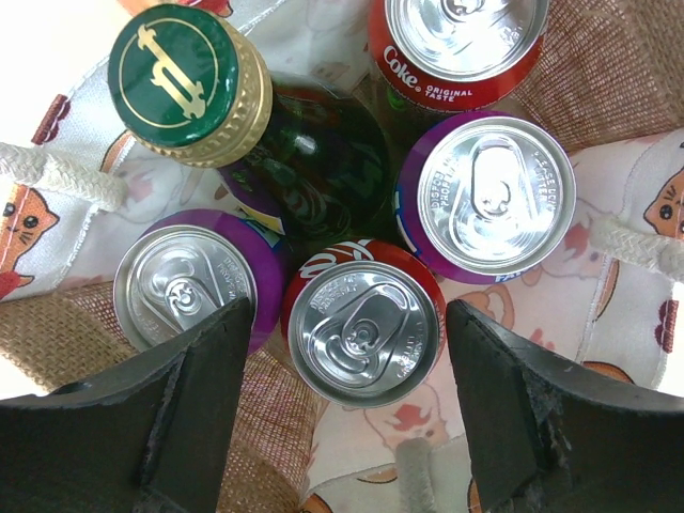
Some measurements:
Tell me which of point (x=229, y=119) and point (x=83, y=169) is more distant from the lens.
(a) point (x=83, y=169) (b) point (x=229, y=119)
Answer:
(a)
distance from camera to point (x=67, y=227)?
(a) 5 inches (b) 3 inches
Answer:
(a)
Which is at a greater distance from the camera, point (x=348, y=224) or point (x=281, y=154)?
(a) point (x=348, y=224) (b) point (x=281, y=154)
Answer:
(a)
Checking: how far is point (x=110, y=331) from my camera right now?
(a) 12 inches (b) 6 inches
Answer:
(b)
